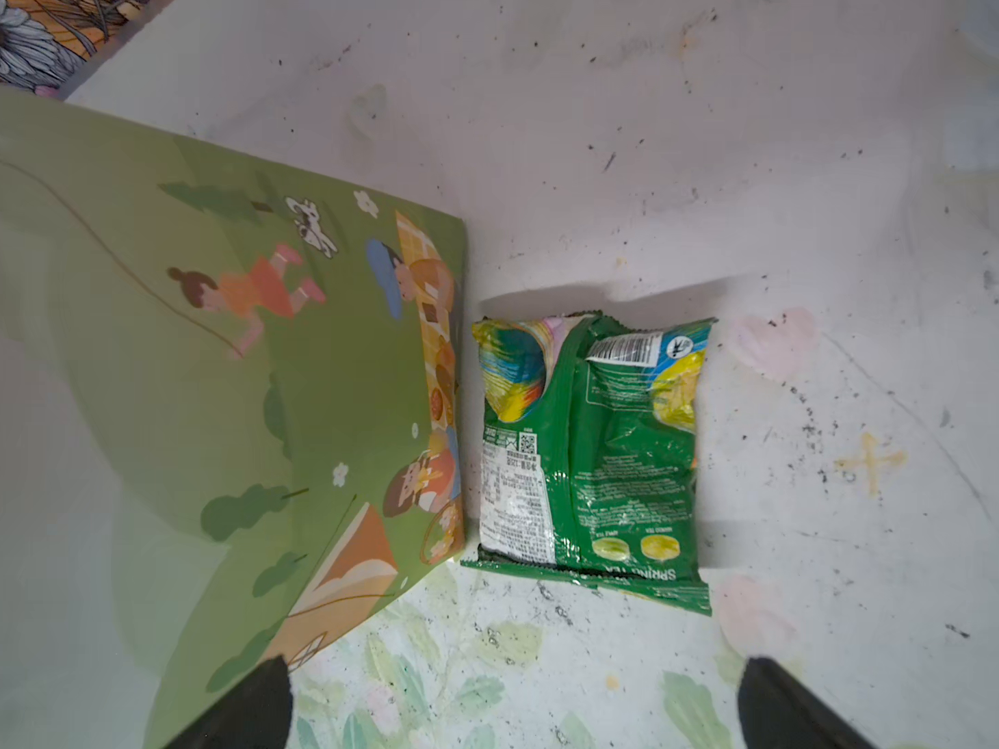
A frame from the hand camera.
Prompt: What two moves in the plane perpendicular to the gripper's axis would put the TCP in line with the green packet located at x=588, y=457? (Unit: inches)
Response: right: 1.5, down: 1.1

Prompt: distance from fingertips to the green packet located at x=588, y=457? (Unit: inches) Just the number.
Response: 5.4

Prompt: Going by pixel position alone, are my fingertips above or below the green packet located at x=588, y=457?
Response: below

